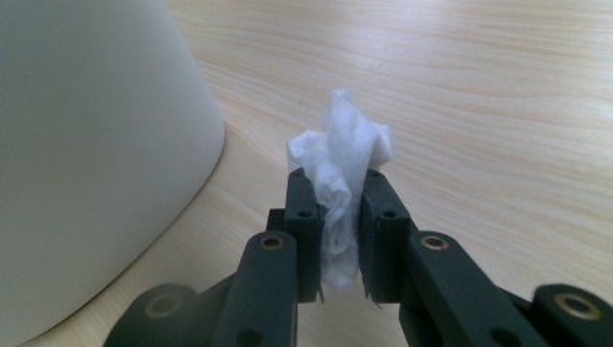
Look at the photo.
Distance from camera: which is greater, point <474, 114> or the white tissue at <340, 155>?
My answer is point <474, 114>.
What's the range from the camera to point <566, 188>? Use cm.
The depth is 14.0 cm.
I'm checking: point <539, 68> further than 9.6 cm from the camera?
Yes.
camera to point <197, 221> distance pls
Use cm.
It's roughly 17.3 cm from the lens.
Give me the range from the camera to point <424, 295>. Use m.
The camera is 0.061 m from point <424, 295>.
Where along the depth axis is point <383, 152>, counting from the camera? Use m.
Looks like 0.104 m.
